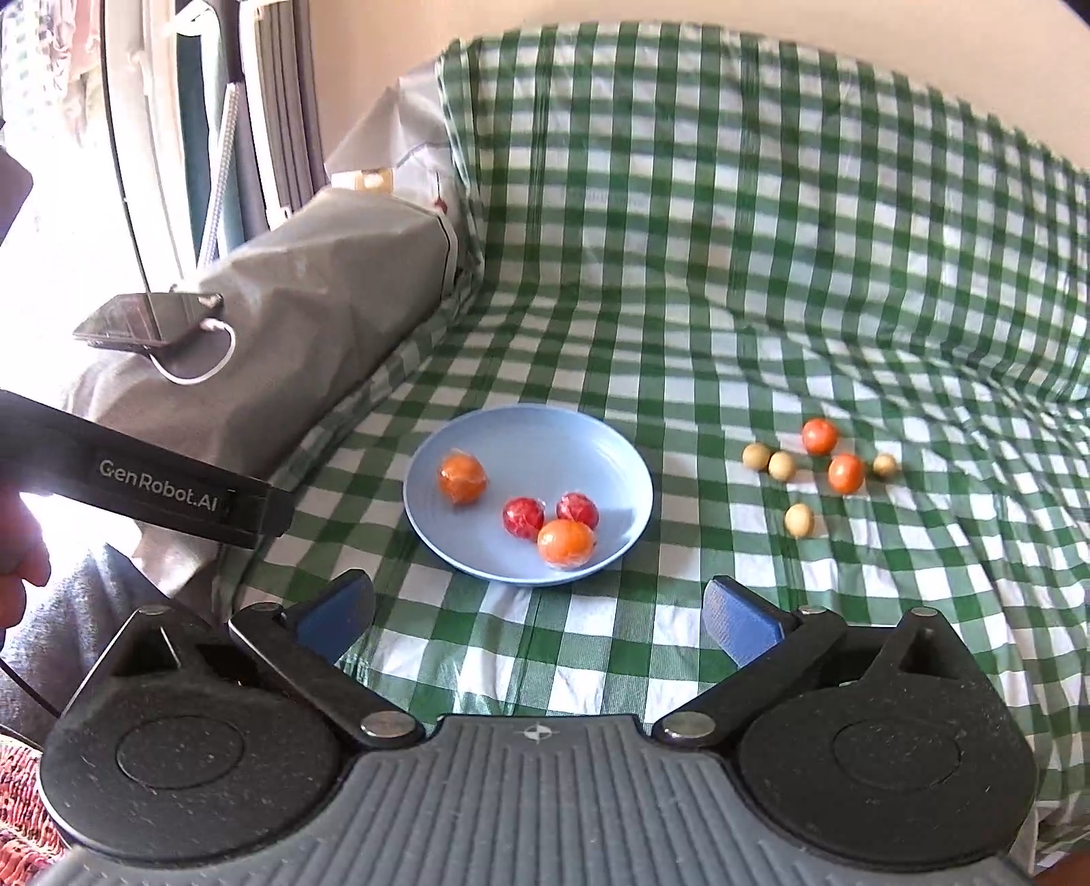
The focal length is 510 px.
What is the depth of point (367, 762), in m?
0.049
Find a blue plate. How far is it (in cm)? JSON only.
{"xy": [437, 450], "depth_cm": 43.2}
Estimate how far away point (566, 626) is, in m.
0.334
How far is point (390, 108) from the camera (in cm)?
67.0
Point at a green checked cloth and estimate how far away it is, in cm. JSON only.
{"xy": [750, 273], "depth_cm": 64.7}
